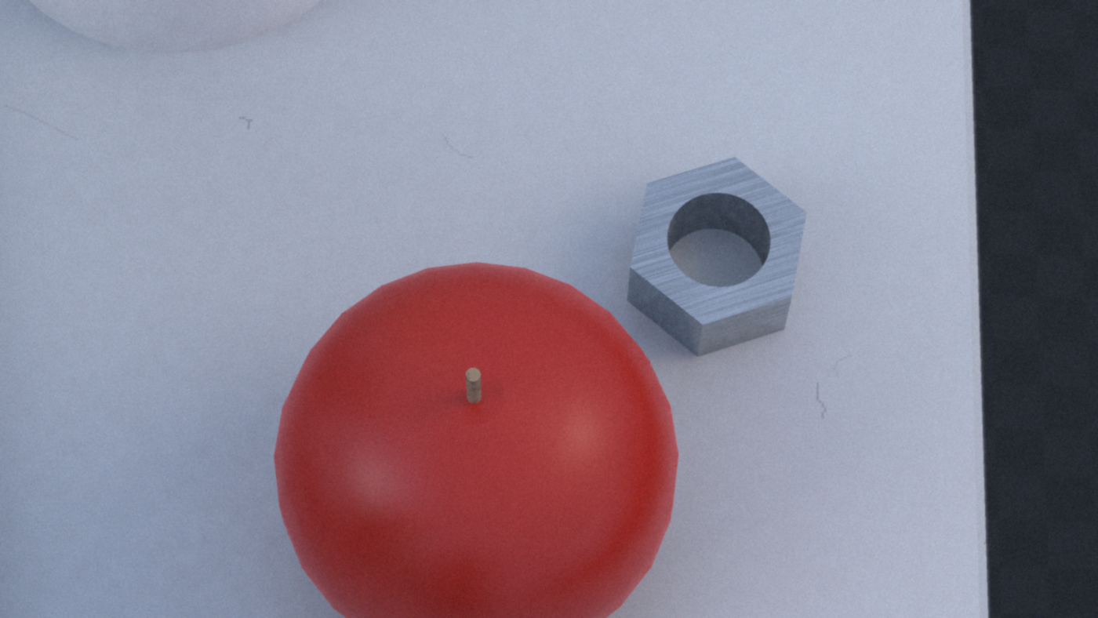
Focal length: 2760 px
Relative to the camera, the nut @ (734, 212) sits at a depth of 55 centimetres.
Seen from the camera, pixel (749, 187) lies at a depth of 55 centimetres.
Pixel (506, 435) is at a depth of 47 centimetres.
